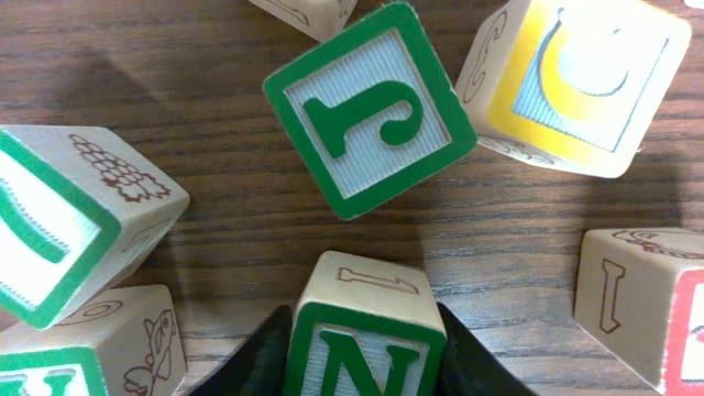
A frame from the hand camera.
how wide the cube located at (365, 100) is? -> 3.0cm.
How far does the cube located at (365, 100) lie from the point of view of this shot? -> 6.4cm.
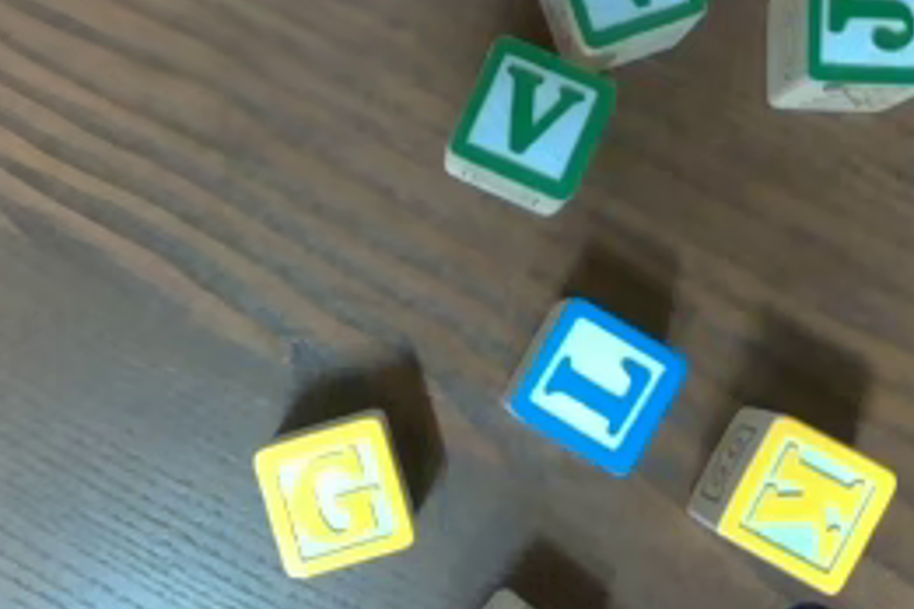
how wide the yellow block located at (330, 484) is? -> 3.0cm.
How far does the yellow block located at (330, 484) lie from the point of view of this shot? -> 25.5cm.
